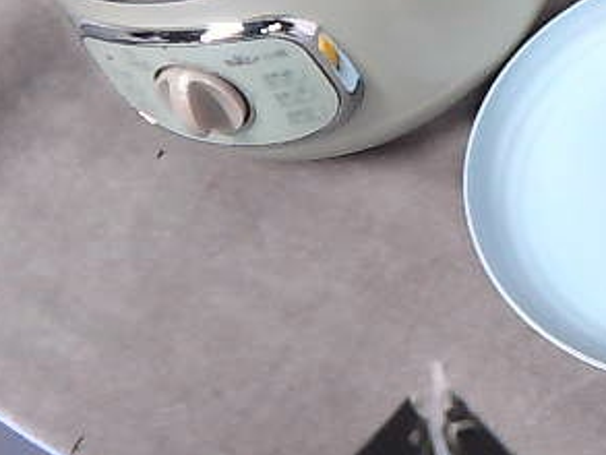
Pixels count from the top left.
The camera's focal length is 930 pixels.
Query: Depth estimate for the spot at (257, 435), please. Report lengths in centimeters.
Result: 40.9 centimeters
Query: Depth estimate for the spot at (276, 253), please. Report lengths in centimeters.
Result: 45.0 centimeters
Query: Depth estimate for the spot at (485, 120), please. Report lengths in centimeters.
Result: 40.8 centimeters
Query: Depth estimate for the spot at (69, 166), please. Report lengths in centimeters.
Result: 53.2 centimeters
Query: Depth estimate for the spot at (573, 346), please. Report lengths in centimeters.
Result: 34.8 centimeters
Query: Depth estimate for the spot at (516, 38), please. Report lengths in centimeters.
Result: 41.2 centimeters
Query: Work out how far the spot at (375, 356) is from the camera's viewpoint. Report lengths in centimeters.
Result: 40.3 centimeters
